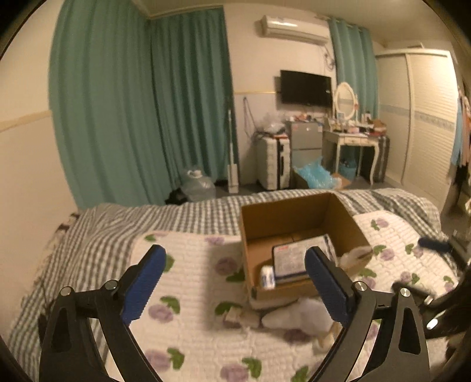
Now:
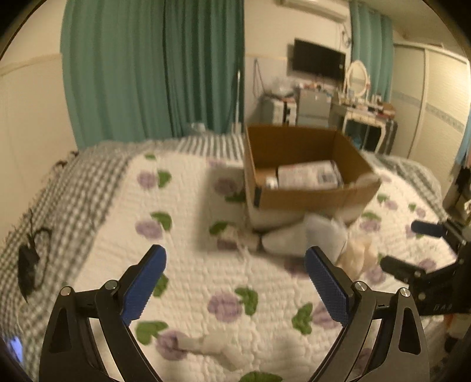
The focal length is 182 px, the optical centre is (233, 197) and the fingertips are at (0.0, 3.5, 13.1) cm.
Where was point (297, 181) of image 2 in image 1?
[292, 262]
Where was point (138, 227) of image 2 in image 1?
[150, 312]
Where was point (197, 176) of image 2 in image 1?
[198, 256]
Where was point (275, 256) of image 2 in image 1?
[274, 330]
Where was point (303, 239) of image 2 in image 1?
[298, 319]
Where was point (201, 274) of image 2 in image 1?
[212, 349]
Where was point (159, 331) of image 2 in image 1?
out of view
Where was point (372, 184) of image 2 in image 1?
[365, 255]
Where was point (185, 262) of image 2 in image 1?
[197, 341]
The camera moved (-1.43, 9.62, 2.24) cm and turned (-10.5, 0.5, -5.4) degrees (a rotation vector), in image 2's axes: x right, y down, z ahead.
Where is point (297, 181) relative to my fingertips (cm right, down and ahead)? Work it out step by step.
In image 1: (292, 262)
Lens distortion: too large to triangulate
Depth ≈ 29.1 cm
Right of the camera ≈ 10.7 cm
Down from the camera ≈ -2.6 cm
From the fingertips = (right, down, depth) - fingertips = (10.7, -2.6, 29.1) - (0.0, 3.5, 13.1) = (10.7, -6.1, 16.0) cm
Between the fingers? no
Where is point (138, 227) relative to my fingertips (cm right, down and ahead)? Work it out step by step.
In image 1: (150, 312)
Lens distortion: too large to triangulate
Depth ≈ 27.0 cm
Right of the camera ≈ -15.8 cm
Down from the camera ≈ 5.1 cm
From the fingertips = (right, down, depth) - fingertips = (-15.8, 5.1, 27.0) - (0.0, 3.5, 13.1) = (-15.8, 1.6, 13.9) cm
Between the fingers? no
